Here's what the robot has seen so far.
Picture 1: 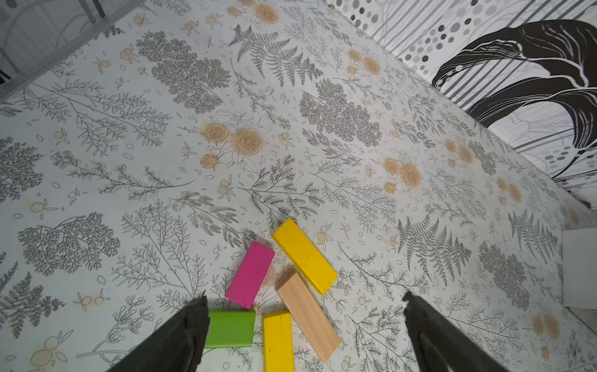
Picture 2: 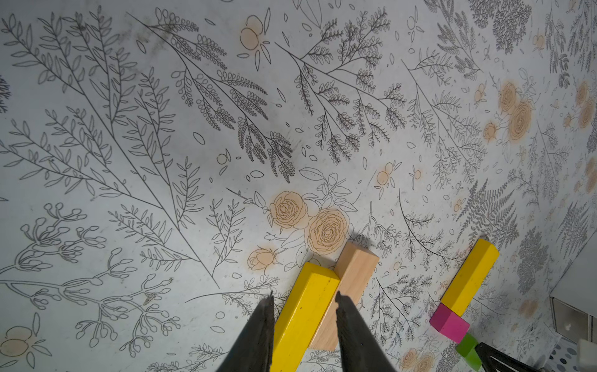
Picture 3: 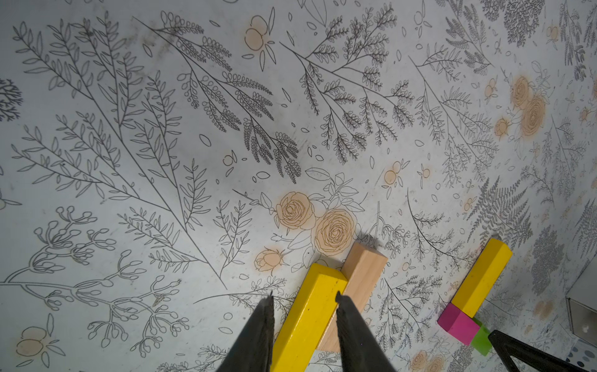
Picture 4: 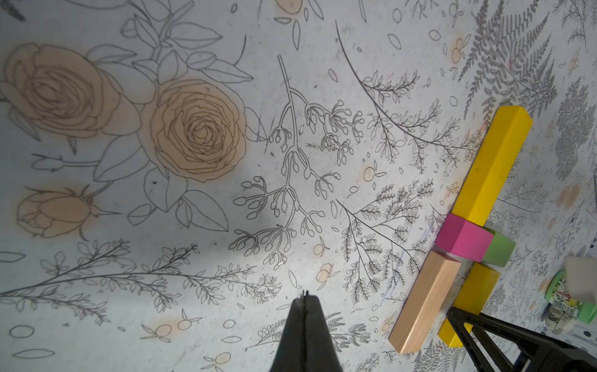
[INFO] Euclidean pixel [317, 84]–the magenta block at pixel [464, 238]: 17.8 cm
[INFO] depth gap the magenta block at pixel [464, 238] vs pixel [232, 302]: 6.5 cm
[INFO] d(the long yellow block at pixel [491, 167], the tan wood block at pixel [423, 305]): 12.6 cm
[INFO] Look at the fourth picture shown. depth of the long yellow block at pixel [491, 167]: 17.1 cm
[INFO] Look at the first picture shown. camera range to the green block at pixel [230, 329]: 21.1 cm
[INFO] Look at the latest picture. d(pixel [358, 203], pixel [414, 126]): 6.2 cm
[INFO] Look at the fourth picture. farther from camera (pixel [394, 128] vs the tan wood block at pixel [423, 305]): the tan wood block at pixel [423, 305]
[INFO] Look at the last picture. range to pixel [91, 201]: 7.9 cm
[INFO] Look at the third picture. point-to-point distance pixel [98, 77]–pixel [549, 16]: 37.8 cm
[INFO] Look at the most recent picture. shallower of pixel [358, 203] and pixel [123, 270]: pixel [123, 270]
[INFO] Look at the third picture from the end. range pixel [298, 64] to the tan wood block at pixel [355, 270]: 15.3 cm
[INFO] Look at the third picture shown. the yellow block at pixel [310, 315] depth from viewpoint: 16.4 cm
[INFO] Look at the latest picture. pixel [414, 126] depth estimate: 14.1 cm
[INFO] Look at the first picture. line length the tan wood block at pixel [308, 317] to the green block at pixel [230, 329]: 8.4 cm
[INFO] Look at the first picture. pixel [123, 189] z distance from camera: 22.6 cm
